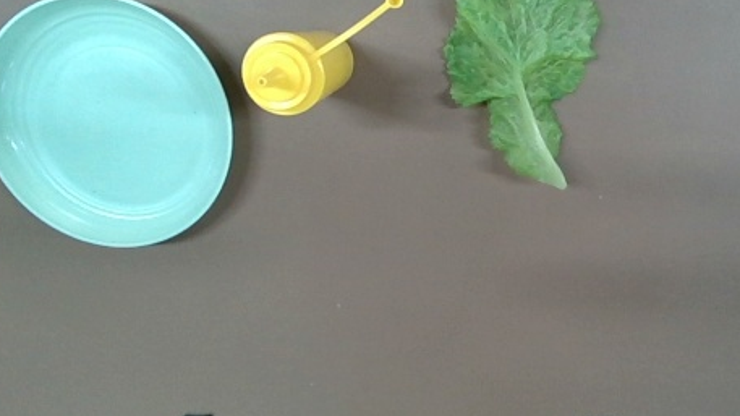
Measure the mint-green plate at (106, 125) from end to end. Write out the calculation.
Real span ≈ 20.0 cm
Edge pixels: (8, 24), (201, 216)
Span in pixels = √((201 − 8)² + (216 − 24)²) = 272 px
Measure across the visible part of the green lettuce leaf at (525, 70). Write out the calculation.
Real span ≈ 10.8 cm
Edge pixels: (443, 52), (579, 83)
Span in pixels = √((579 − 443)² + (83 − 52)²) = 139 px
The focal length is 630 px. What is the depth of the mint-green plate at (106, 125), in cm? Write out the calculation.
Depth = focal length × real span ÷ span in pixels = 630 × 20.0 ÷ 272 = 46.3 cm
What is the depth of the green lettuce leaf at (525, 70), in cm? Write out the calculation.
Depth = focal length × real span ÷ span in pixels = 630 × 10.8 ÷ 139 = 48.9 cm
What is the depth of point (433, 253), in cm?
53.1
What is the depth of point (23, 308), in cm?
55.2
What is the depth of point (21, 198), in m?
0.50
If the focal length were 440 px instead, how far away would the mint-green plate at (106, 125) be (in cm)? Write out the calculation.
Depth = focal length × real span ÷ span in pixels = 440 × 20.0 ÷ 272 = 32.4 cm
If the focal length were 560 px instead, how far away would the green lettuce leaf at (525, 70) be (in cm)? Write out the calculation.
Depth = focal length × real span ÷ span in pixels = 560 × 10.8 ÷ 139 = 43.5 cm
